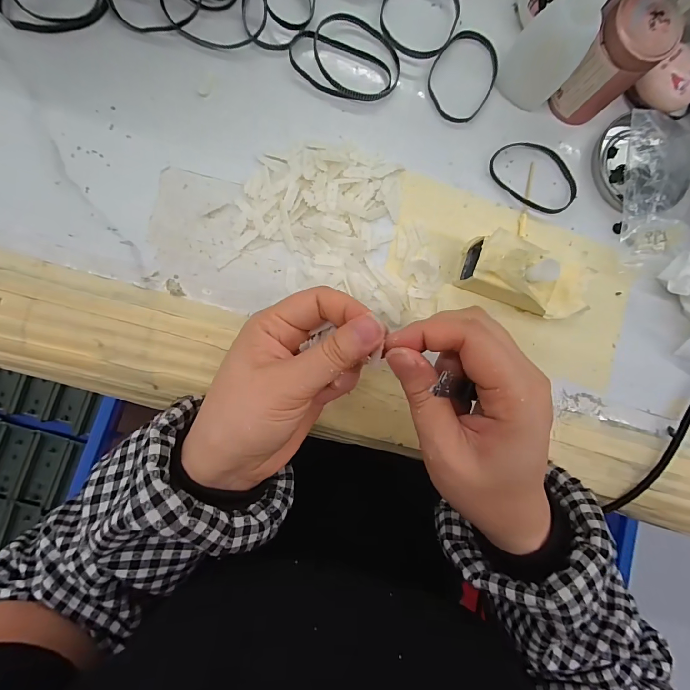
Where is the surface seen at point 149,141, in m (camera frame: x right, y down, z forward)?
(-0.133, -0.139, 0.243)

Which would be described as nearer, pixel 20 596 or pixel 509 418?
pixel 509 418

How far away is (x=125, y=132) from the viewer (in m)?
0.241

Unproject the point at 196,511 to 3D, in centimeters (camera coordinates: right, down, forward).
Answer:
(-7.1, 8.0, 17.4)

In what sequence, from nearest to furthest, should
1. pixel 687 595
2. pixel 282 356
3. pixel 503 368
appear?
pixel 503 368 → pixel 282 356 → pixel 687 595

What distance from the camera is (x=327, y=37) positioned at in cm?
24.7

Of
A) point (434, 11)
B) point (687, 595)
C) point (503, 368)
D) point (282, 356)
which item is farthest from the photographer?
point (687, 595)

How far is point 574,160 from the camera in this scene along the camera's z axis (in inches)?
10.61

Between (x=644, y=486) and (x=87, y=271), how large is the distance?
429 mm

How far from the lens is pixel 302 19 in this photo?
243 mm

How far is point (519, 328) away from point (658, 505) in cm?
17.9

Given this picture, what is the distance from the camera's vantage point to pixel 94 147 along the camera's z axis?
24.0cm

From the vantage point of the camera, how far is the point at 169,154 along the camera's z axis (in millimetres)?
244

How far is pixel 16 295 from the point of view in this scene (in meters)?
0.229

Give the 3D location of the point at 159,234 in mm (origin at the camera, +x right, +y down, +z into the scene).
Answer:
(-125, -76, 243)

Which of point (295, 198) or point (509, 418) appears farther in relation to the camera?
point (295, 198)

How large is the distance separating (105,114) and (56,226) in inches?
3.25

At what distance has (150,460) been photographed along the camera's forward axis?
17.1 cm

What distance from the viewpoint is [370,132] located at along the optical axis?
256 millimetres

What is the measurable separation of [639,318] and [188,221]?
13.71 inches

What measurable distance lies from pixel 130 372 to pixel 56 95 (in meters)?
0.188

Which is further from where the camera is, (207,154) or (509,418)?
(207,154)

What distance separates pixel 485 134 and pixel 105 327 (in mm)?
303
